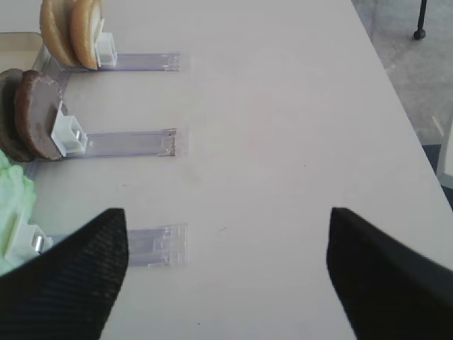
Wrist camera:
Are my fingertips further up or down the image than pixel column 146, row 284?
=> up
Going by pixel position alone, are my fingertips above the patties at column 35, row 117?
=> no
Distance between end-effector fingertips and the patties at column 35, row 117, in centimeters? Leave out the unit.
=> 23.1
